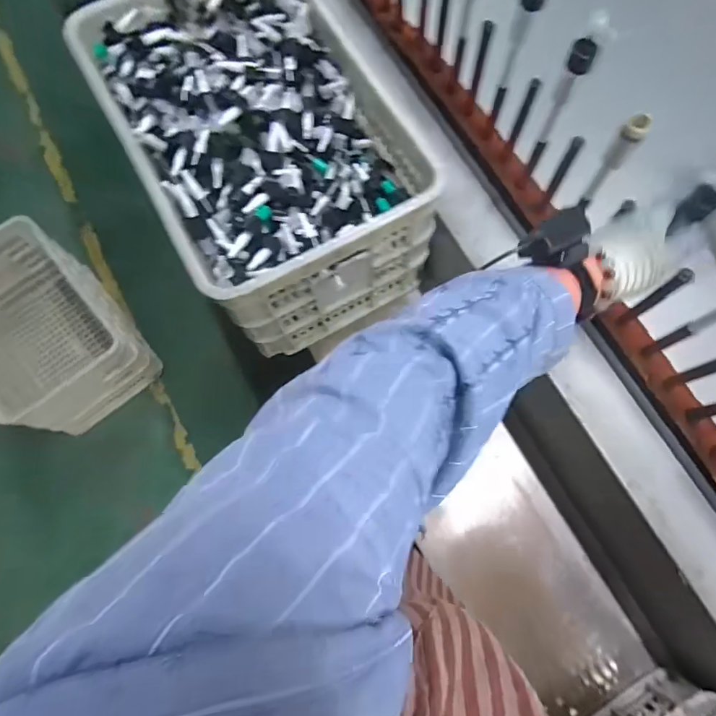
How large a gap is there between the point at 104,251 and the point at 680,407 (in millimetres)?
1784

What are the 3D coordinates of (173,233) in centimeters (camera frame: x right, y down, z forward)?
(-23.0, -15.6, 58.9)

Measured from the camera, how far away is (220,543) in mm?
149

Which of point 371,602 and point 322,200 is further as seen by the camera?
point 322,200

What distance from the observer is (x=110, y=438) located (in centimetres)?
150.4

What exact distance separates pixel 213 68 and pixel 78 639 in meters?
0.76

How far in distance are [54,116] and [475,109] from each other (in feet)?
5.49

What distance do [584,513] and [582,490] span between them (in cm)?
4.8

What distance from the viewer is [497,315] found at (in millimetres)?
324

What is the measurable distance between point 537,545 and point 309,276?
565mm

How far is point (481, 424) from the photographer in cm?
30.5

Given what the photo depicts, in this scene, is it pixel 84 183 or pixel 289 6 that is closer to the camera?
pixel 289 6

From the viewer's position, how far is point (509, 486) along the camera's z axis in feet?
2.44

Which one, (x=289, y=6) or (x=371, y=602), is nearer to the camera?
(x=371, y=602)

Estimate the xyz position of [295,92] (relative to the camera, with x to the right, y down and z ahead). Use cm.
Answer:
(-8.5, -37.7, 66.2)

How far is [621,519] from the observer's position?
1.992 ft

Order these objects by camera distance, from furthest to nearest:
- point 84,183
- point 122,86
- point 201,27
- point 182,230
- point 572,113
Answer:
point 84,183 → point 572,113 → point 201,27 → point 122,86 → point 182,230

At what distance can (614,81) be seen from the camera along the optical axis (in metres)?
1.00

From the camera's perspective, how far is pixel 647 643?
25.77 inches

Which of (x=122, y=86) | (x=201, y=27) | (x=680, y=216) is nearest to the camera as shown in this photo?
(x=680, y=216)

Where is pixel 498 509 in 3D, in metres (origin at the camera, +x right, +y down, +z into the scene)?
(0.240, 0.257, 0.732)

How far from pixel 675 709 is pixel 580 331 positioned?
533 millimetres

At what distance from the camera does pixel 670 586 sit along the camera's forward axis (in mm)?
562
